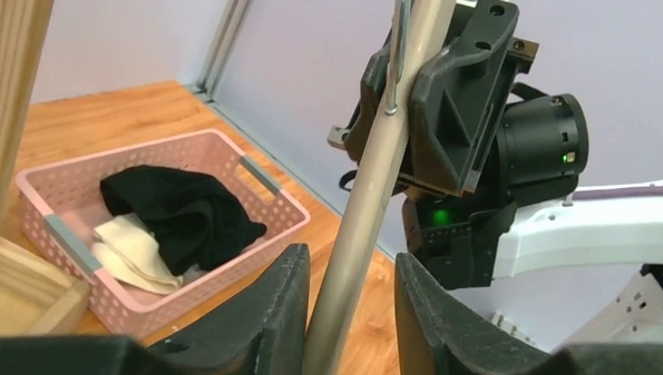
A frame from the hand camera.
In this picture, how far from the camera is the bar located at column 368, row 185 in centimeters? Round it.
15 cm

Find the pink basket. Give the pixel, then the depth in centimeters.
column 260, row 190, 75 cm

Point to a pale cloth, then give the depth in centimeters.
column 130, row 246, 56 cm

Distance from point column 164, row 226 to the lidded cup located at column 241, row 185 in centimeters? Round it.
The camera can't see the lidded cup from here.

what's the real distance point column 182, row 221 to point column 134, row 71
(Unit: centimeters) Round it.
40 cm

